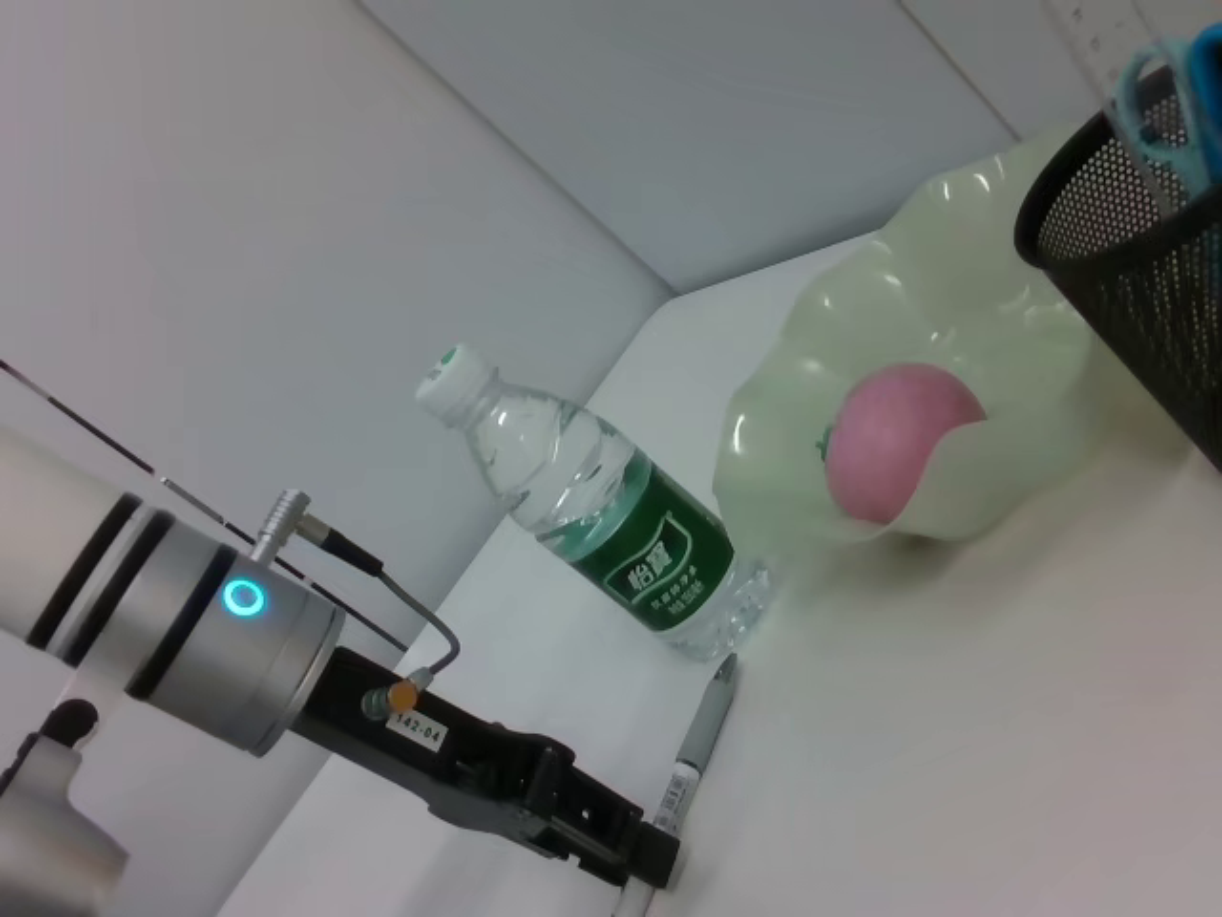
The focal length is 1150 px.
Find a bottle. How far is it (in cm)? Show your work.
Pixel: (569, 478)
Edge pixels: (438, 366), (747, 630)
Size in pixels = √((747 - 438)² + (630 - 366)²) = 406 px
True size ≈ 17.9 cm
Depth = focal length × true size / size in pixels = 1150 × 17.9 / 406 = 50.7 cm
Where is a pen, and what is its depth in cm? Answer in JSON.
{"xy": [694, 755], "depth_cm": 46.8}
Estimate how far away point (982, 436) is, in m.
0.377
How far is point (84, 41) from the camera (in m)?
0.799
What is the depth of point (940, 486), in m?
0.389
